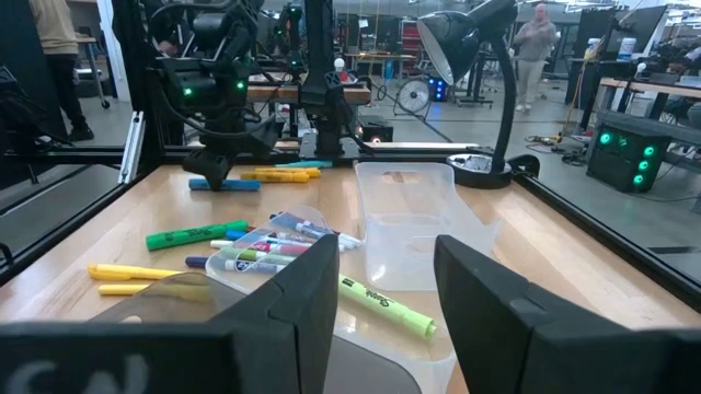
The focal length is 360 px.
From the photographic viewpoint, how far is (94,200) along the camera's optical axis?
556mm

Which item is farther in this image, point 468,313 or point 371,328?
point 371,328

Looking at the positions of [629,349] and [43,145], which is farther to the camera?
[43,145]

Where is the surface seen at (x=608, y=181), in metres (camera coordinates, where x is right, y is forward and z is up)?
(2.170, 2.949, 0.144)

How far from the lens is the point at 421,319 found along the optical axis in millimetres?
318

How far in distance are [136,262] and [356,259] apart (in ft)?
0.861

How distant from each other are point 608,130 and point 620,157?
24.5cm

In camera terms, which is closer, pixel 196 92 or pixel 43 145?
pixel 196 92

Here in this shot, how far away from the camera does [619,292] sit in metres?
0.386

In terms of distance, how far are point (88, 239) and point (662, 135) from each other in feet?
11.374

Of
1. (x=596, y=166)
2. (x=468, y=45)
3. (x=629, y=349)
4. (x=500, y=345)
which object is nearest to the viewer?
(x=629, y=349)

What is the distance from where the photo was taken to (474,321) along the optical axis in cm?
7.6

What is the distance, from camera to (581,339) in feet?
0.151

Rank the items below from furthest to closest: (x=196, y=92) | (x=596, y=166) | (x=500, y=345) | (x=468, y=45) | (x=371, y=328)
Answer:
1. (x=596, y=166)
2. (x=468, y=45)
3. (x=196, y=92)
4. (x=371, y=328)
5. (x=500, y=345)

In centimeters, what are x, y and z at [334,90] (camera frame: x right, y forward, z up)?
(-3.0, 69.0, 21.0)

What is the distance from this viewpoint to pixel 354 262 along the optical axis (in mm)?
431

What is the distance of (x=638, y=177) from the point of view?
9.067 feet

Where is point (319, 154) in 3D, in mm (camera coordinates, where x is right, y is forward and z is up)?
(-66, 760, 93)

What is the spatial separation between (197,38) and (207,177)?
19.2 cm

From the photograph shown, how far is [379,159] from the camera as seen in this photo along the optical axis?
79.5 centimetres

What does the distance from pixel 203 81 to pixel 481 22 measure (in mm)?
459

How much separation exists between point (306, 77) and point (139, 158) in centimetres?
34.9

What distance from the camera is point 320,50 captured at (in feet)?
2.130
